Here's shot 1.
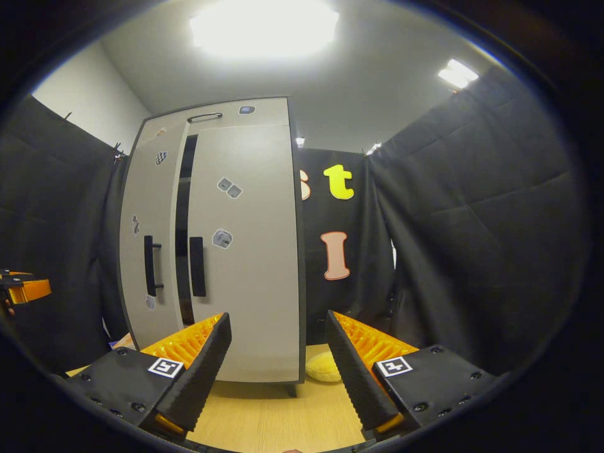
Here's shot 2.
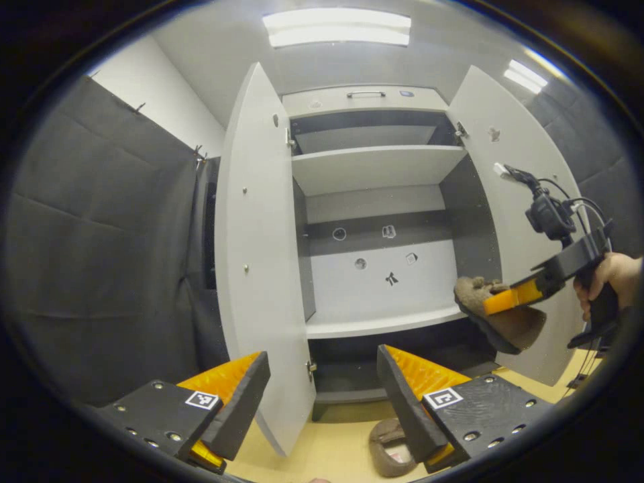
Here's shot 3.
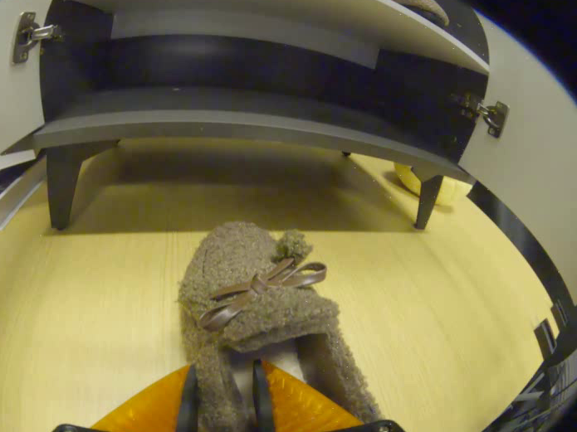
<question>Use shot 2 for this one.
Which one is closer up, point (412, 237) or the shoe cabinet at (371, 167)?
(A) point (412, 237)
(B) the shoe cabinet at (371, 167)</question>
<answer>B</answer>
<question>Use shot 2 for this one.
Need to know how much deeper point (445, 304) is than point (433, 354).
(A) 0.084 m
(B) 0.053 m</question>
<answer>A</answer>
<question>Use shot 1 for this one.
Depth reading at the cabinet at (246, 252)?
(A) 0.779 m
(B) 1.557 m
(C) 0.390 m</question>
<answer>C</answer>
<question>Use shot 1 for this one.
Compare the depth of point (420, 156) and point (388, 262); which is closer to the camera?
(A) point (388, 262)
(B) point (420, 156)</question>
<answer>B</answer>
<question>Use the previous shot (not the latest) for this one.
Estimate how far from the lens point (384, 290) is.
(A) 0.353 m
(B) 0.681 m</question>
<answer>B</answer>
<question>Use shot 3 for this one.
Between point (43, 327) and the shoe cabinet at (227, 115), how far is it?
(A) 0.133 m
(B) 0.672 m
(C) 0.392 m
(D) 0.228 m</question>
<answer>D</answer>
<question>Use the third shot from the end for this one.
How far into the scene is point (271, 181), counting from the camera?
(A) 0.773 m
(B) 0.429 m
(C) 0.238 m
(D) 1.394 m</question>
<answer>B</answer>
